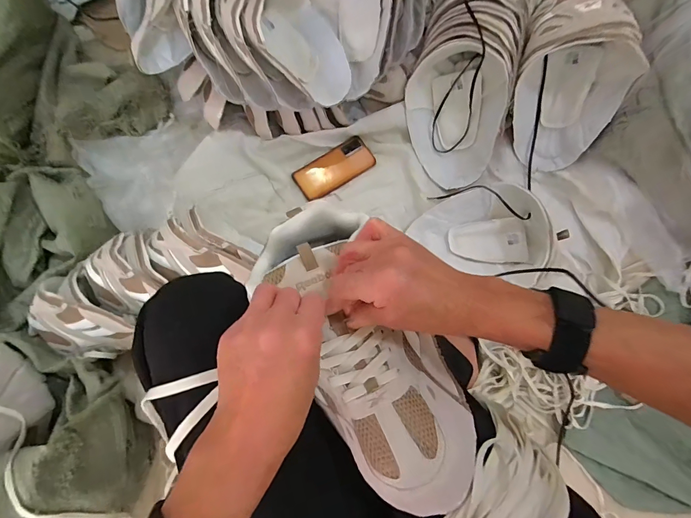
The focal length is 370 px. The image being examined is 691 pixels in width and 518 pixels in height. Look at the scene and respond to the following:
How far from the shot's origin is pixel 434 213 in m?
0.695

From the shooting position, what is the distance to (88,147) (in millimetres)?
721

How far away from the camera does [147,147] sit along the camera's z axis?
2.431ft

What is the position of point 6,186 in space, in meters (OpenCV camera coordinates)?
(-0.537, -0.115, 0.580)

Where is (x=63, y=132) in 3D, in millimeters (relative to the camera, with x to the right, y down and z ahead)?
(-516, -231, 668)

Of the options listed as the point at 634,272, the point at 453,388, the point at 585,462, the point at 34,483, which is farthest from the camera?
the point at 634,272

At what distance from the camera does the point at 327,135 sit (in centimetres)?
75.0

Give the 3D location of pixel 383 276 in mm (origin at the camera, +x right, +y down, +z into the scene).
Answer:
(26, 12, 248)

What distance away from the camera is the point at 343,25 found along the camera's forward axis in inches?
26.47

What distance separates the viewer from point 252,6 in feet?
1.864

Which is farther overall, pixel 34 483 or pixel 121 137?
pixel 121 137

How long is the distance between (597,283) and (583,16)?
45.7cm

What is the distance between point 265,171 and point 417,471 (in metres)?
0.609

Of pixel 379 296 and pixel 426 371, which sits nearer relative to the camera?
pixel 379 296

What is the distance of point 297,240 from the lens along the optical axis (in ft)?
1.157

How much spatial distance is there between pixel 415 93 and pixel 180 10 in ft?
1.410

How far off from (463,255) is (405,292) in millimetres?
485

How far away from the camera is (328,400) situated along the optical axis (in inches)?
12.18

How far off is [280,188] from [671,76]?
0.690m

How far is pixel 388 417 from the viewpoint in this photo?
0.278 metres

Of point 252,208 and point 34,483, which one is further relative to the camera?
point 252,208

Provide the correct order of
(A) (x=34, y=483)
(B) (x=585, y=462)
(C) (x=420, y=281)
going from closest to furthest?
(C) (x=420, y=281), (A) (x=34, y=483), (B) (x=585, y=462)

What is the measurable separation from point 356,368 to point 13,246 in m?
0.626
